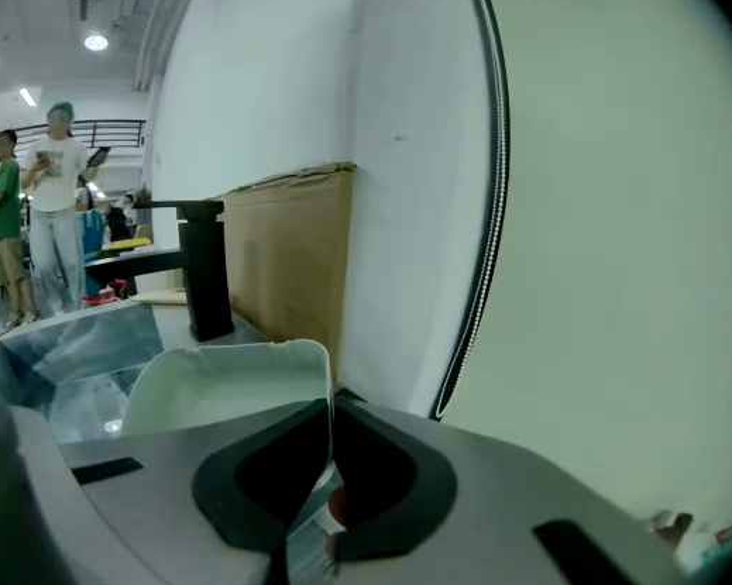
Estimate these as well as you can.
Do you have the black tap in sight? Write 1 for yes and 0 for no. 1
